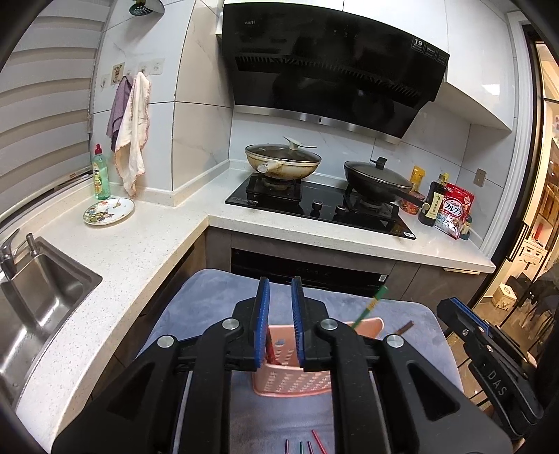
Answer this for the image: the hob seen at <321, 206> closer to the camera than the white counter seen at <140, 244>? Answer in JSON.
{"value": false}
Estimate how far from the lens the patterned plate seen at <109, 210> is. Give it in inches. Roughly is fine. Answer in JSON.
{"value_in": 22}
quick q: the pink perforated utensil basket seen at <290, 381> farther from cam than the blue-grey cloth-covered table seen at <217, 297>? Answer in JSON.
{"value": false}
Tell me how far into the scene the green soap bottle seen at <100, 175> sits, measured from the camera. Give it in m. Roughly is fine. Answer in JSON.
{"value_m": 0.61}
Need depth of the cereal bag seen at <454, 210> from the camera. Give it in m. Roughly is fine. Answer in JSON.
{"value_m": 0.83}
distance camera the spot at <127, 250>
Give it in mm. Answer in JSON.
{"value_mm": 446}
